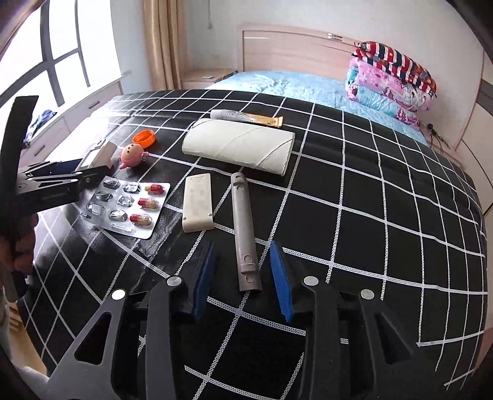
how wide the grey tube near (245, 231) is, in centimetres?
Around 1.3 centimetres, I'd say.
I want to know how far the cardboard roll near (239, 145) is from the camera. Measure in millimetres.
157 millimetres, roughly.
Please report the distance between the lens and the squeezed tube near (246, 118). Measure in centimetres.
It's roughly 22.0 centimetres from the lens.
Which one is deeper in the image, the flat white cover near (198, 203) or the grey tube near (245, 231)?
Probably the flat white cover.
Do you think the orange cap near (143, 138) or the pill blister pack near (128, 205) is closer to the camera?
Pretty sure it's the pill blister pack.
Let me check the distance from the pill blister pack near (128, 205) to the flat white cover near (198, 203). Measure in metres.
Just about 0.073 metres.
